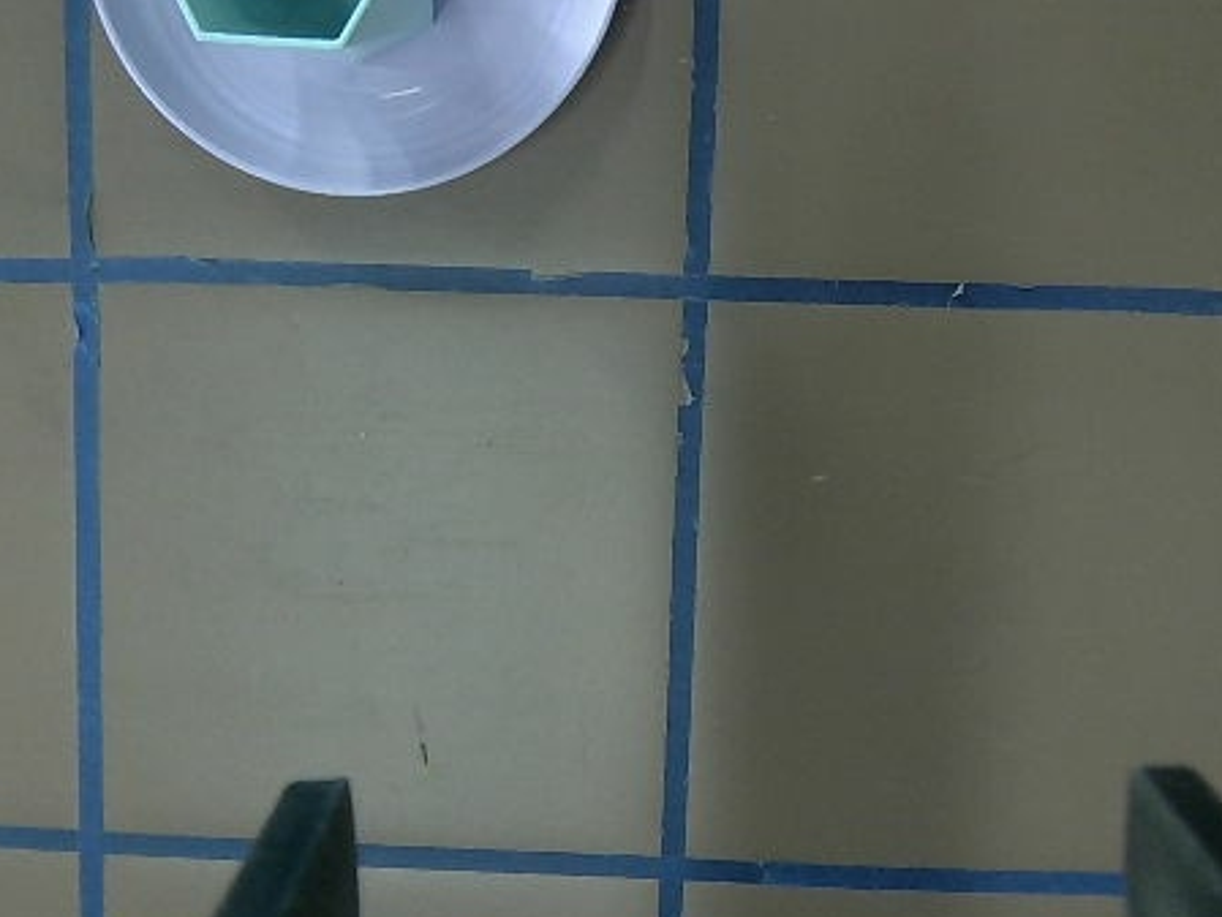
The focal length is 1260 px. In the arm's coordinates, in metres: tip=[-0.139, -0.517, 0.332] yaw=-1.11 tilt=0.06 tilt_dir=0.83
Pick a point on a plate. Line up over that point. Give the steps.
Plate: at (504, 34)
Where the gripper would land: (689, 442)
Gap right in the picture: about -0.068 m
Gap up in the picture: about 0.161 m
Picture right, in the arm's axes = (cos(yaw), sin(yaw)) = (cos(-1.11), sin(-1.11)) = (0.445, -0.896)
Picture up, in the arm's axes = (-sin(yaw), cos(yaw)) = (0.896, 0.445)
Move = gap right * picture right + gap up * picture up = -0.068 * (0.445, -0.896) + 0.161 * (0.896, 0.445) = (0.114, 0.133) m
New position = tip + move = (-0.139, -0.517) + (0.114, 0.133) = (-0.025, -0.384) m
Length of the move = sqrt(0.114^2 + 0.133^2) = 0.175 m
Lined up already (within 0.02 m)? 0.175 >= 0.02, so no
